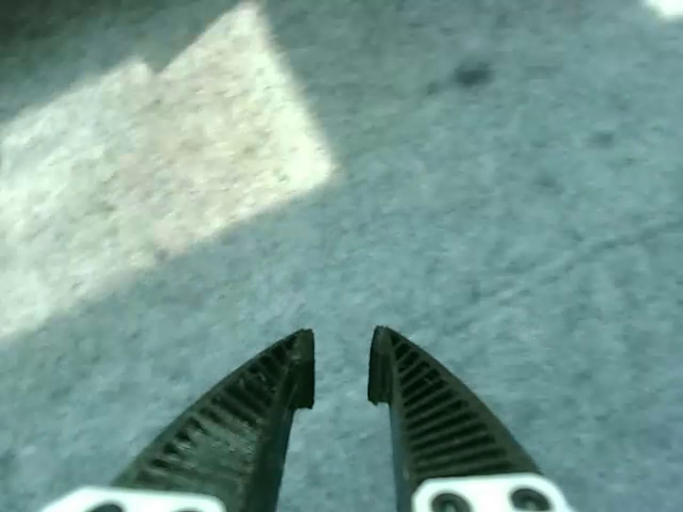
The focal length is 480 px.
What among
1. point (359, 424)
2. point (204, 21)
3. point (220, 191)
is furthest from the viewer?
point (204, 21)

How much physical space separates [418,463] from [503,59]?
168 millimetres

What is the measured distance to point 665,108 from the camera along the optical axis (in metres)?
0.182

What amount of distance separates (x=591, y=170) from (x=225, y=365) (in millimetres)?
148

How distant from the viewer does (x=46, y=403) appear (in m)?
0.168

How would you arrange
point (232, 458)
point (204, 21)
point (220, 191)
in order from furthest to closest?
1. point (204, 21)
2. point (220, 191)
3. point (232, 458)

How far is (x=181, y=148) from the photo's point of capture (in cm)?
19.6

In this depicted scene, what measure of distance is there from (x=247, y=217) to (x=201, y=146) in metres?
0.039

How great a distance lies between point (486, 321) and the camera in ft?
0.534

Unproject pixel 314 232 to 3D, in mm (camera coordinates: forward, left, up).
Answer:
(179, 15, 9)

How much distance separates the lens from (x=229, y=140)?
0.196 metres

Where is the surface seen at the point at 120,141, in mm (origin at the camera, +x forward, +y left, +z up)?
(201, 97, 48)

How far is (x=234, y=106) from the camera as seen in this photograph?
0.660 feet

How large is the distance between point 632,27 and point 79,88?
0.235 m

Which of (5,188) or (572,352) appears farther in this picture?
(5,188)

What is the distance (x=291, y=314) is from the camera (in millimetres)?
170

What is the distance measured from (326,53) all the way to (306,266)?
9.5 centimetres

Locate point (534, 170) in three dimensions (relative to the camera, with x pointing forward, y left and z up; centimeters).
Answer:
(17.9, -6.7, 3.2)

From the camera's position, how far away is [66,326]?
6.93 inches

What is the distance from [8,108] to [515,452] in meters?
0.243

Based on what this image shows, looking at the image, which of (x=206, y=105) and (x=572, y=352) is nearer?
(x=572, y=352)

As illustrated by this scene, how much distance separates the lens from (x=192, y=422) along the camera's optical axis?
93 millimetres

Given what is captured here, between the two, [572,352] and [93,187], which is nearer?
[572,352]
